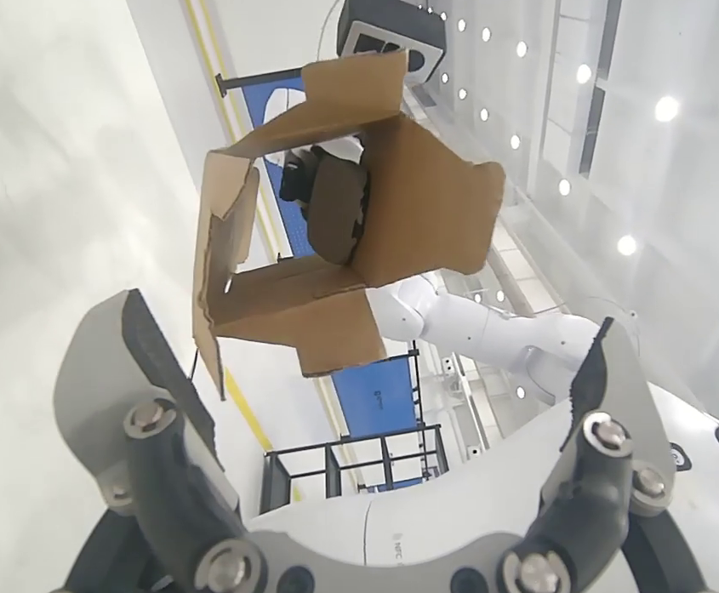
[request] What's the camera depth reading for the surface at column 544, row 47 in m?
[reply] about 5.01 meters
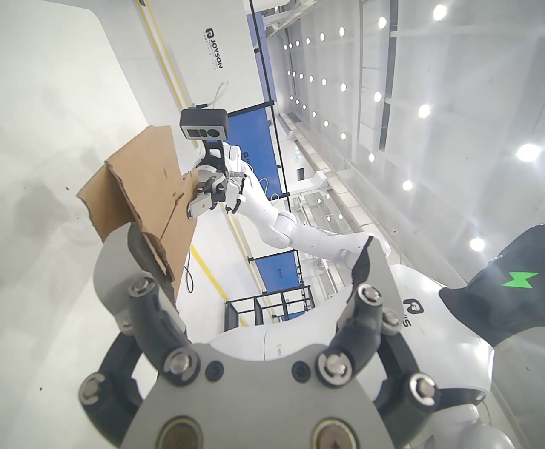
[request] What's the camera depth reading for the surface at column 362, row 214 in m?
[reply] about 5.65 meters
